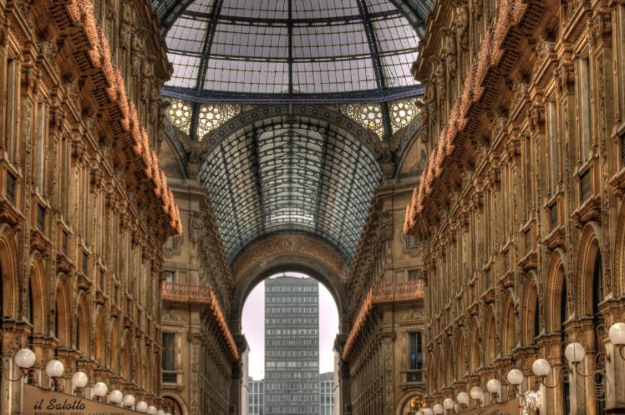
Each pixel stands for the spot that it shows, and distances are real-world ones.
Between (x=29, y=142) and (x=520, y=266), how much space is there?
1542 cm

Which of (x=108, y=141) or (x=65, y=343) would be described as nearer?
(x=65, y=343)

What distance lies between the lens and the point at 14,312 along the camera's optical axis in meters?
28.8

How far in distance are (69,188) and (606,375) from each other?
19200mm

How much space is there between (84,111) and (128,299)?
1292cm

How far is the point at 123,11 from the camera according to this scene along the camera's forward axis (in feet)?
164

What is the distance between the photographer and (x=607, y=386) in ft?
84.0

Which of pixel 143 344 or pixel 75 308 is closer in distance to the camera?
pixel 75 308

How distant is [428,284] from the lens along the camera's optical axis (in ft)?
207

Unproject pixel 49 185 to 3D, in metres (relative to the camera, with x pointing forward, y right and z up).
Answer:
(34.09, -7.68, 0.64)

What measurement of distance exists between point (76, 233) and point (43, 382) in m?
6.56

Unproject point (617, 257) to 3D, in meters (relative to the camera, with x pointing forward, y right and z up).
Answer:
(24.62, 6.45, -1.05)

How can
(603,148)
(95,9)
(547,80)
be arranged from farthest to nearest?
(95,9) → (547,80) → (603,148)

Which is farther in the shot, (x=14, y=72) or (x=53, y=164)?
(x=53, y=164)

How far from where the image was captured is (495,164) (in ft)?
136

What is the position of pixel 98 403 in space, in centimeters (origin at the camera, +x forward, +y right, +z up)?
(3112, -573, -523)

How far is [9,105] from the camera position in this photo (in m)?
28.5

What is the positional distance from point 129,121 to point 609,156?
25214mm

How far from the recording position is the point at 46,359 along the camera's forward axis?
33.2 m

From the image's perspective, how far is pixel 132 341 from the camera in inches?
2075

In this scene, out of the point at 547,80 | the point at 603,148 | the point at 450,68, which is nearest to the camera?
the point at 603,148

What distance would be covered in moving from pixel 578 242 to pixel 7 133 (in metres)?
14.1

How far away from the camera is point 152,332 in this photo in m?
61.2
